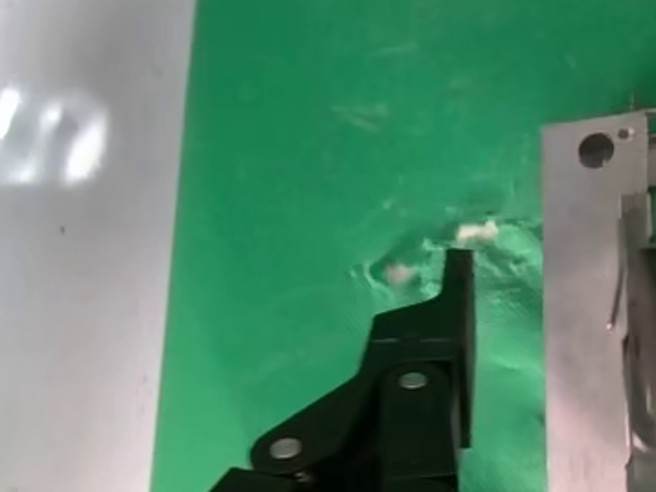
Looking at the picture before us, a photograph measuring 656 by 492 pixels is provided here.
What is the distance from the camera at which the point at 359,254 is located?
26.4 centimetres

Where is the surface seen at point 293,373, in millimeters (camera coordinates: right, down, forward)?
(-10, 42, 272)

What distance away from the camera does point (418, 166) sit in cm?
25.5

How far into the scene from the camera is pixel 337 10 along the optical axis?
0.940 feet

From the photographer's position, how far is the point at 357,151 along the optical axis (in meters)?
0.271

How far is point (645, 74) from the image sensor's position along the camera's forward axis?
0.213m

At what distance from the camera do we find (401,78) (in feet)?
0.870

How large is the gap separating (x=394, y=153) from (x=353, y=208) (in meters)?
0.023

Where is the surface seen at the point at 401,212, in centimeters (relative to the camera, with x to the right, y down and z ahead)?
(2.4, -1.1, 25.7)

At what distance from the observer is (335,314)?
0.266 m

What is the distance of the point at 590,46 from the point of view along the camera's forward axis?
22.5 cm

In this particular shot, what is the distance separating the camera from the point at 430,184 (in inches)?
9.91

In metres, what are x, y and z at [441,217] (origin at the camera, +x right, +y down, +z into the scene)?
(0.036, -0.009, 0.247)
